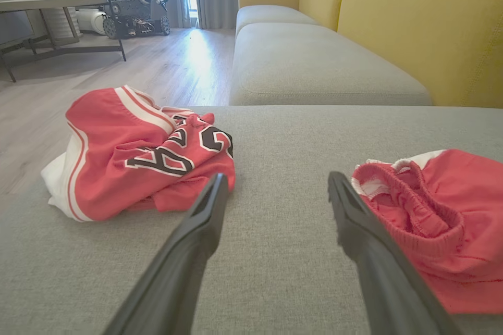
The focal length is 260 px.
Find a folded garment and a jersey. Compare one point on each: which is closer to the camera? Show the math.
Folded garment: at (464, 225), depth ≈ 19.7 cm
Jersey: at (135, 153), depth ≈ 23.0 cm
Compare the depths: 19.7 < 23.0
Answer: folded garment
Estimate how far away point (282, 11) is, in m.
2.092
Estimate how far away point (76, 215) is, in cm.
22.6
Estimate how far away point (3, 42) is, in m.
1.733
